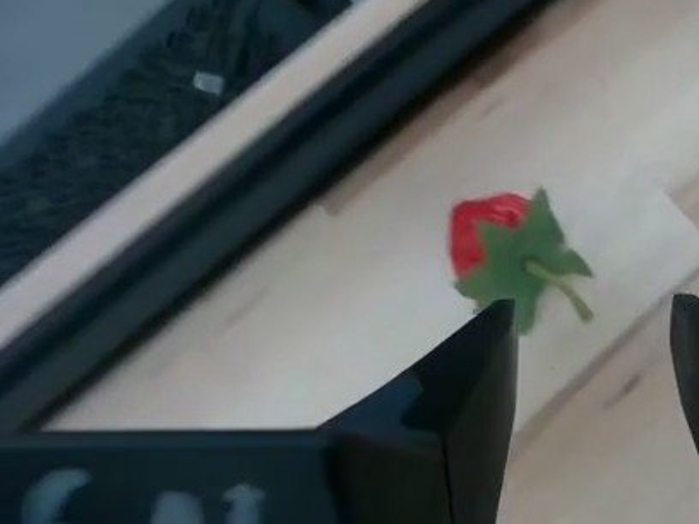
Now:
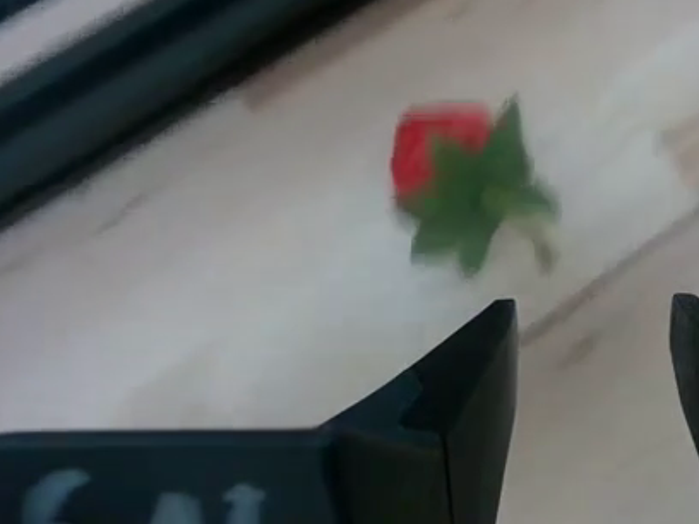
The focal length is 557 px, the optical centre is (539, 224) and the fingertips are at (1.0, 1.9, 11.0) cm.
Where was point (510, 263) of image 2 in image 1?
[556, 319]
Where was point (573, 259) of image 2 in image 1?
[609, 310]
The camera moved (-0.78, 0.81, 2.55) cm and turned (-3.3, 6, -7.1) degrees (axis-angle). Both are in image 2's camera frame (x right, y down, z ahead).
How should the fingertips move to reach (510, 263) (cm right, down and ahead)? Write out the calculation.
In image 1: (556, 319)
Lens distortion: small
With the camera's turn undone = (556, 319) rotated by (3.3, -6, 7.1) degrees = (488, 284)
Parallax in x = 488 - 510 = -22 px
Pixels from centre = 488 - 539 = -51 px
Depth = (focal length * move right - pixels from centre * move ahead) / parallax = (557 * (-0.78) - (-51) * 2.55) / (-22) = (-434.46 - (-130.05)) / (-22) = -304.41 / (-22) = 13.8 cm
Right of the camera = (x - centre x) * depth / focal length = (510 - 539) * 13.8 / 557 = -0.7 cm
Down from the camera = (y - centre y) * depth / focal length = (263 - 224) * 13.8 / 557 = 1.0 cm
Offset = (right, down, depth) - fingertips = (-0.7, 1.0, 13.8) - (1.0, 1.9, 11.0) = (-1.7, -0.9, 2.8) cm
Between the fingers? no
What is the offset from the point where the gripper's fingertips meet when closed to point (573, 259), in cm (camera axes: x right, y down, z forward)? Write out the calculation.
In image 1: (609, 310)
Lens distortion: small
With the camera's turn undone = (609, 310) rotated by (3.3, -6, 7.1) degrees = (541, 281)
Parallax in x = 541 - 573 = -32 px
Pixels from centre = 541 - 539 = 2 px
Depth = (focal length * move right - pixels from centre * move ahead) / parallax = (557 * (-0.78) - 2 * 2.55) / (-32) = (-434.46 - 5.1) / (-32) = -439.56 / (-32) = 13.7 cm
Right of the camera = (x - centre x) * depth / focal length = (573 - 539) * 13.7 / 557 = 0.8 cm
Down from the camera = (y - centre y) * depth / focal length = (259 - 224) * 13.7 / 557 = 0.9 cm
Offset = (right, down, depth) - fingertips = (0.8, 0.9, 13.7) - (1.0, 1.9, 11.0) = (-0.2, -1.0, 2.7) cm
Between the fingers? no
